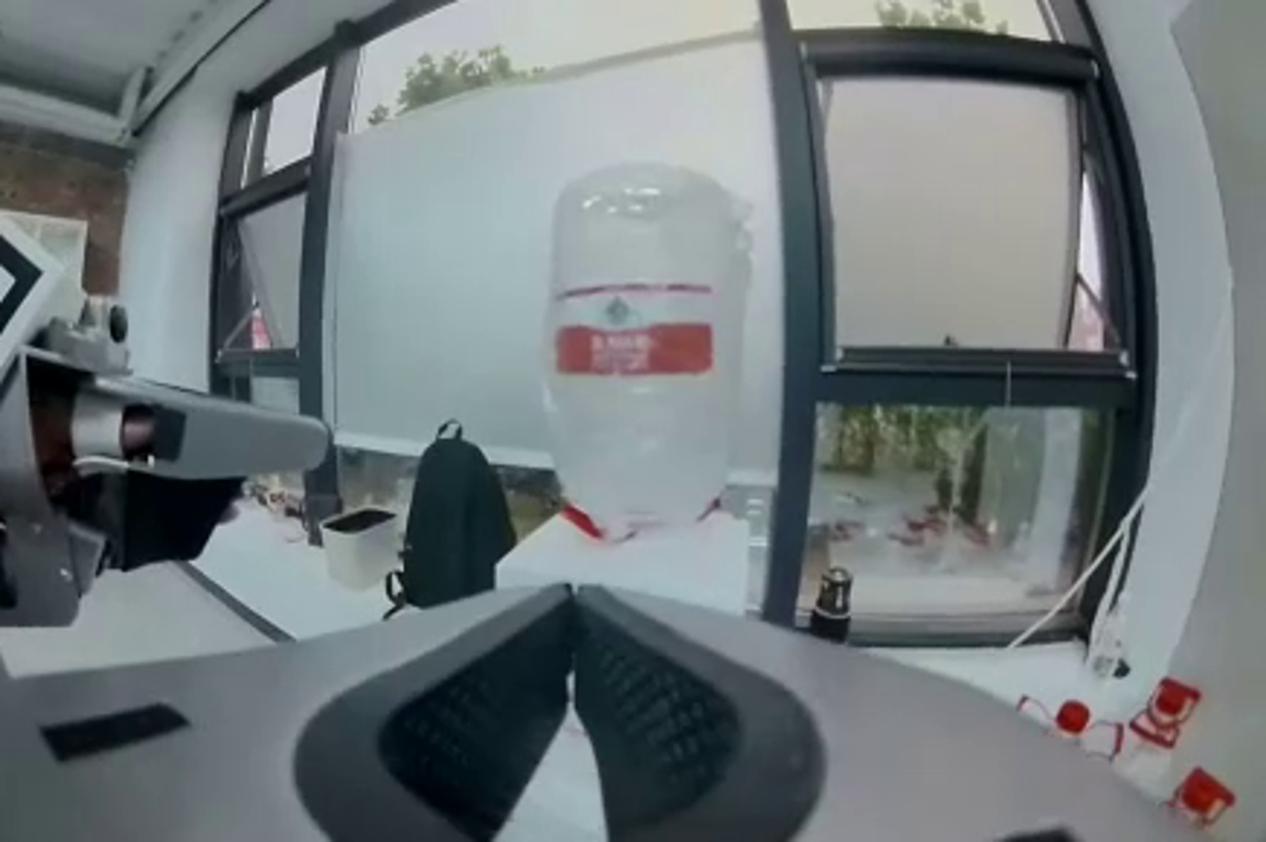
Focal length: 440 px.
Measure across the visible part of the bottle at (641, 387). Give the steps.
True size ~ 43.3 cm
Edge pixels: (632, 534), (657, 166)
Size in the image = sqrt((657 - 632)**2 + (534 - 166)**2) = 369 px
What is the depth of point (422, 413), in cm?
143.9
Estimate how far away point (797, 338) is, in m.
0.94
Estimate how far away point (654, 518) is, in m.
0.51
